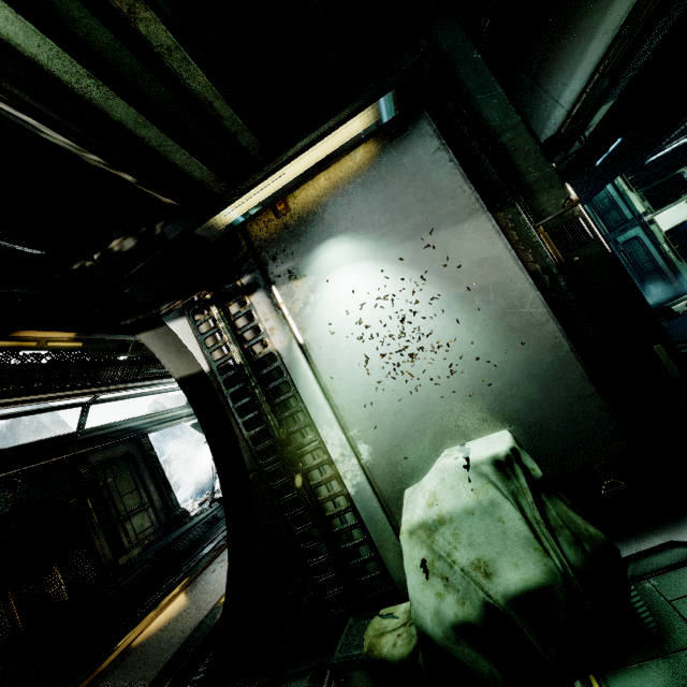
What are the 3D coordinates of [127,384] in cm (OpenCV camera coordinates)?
(-501, 96, 795)

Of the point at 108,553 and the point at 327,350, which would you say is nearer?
the point at 327,350

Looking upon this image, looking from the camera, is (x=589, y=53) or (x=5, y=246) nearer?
(x=5, y=246)

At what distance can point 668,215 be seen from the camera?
11.1 metres

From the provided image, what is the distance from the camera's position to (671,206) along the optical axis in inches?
437

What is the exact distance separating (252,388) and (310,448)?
2.12ft

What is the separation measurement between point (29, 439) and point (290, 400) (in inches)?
3129

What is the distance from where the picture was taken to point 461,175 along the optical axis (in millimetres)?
2346

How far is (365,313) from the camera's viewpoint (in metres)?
2.49

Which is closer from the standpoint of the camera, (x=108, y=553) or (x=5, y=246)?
(x=5, y=246)

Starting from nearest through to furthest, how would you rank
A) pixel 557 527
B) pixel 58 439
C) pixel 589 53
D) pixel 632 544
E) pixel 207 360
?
pixel 557 527
pixel 632 544
pixel 207 360
pixel 589 53
pixel 58 439

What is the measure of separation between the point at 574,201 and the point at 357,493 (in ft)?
7.92

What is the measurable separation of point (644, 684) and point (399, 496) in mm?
1348

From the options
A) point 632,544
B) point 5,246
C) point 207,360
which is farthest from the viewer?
point 5,246

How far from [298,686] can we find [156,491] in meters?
8.55

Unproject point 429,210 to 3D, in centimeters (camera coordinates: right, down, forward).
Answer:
(60, -92, 239)

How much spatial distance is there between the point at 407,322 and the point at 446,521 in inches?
46.9

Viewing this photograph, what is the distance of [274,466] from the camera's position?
104 inches

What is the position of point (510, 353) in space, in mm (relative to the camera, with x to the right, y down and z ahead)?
(1097, 67, 2258)

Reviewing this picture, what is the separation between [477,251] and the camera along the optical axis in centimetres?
231

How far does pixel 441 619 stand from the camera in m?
1.54

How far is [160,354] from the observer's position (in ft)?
9.38

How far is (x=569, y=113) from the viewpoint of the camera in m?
5.12
